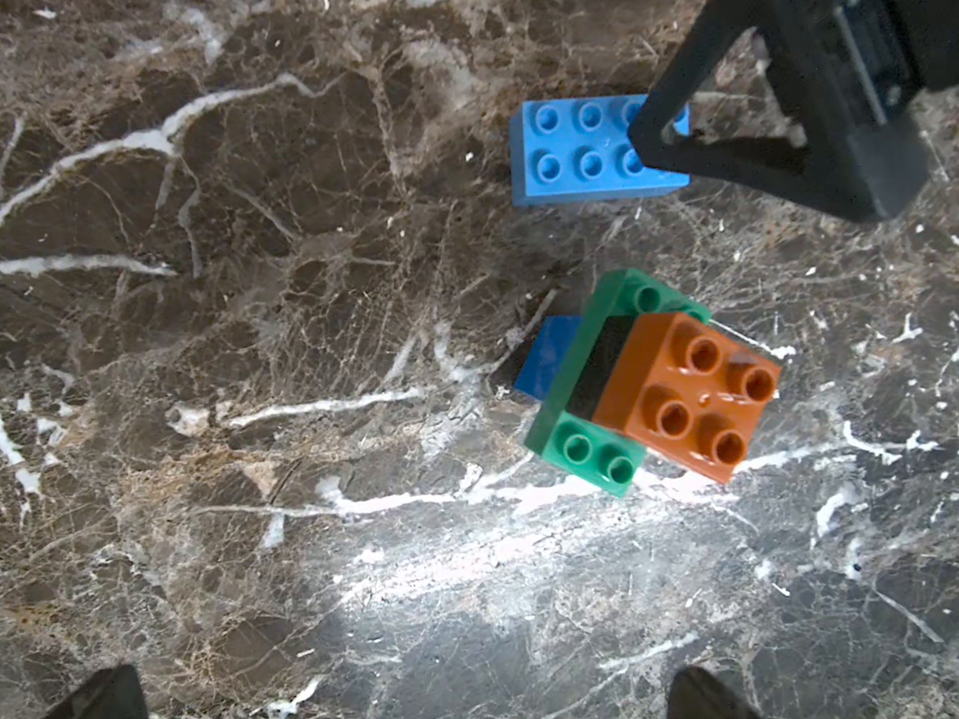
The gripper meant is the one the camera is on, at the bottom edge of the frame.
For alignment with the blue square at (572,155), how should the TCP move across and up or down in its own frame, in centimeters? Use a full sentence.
The in-plane displacement from the gripper axis to the blue square at (572,155) amounts to 6.5 centimeters right and 6.7 centimeters up.

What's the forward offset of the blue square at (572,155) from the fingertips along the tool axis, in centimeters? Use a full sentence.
The gripper's remaining advance to be level with the blue square at (572,155) is 15.9 centimeters.

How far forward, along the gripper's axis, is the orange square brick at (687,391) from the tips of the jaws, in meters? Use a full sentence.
The orange square brick at (687,391) lies ahead of the gripper tips, along the gripper axis, by 0.061 meters.

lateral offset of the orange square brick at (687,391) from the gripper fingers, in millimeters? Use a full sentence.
Taken left-right from the claw, the orange square brick at (687,391) is located 72 millimeters right.

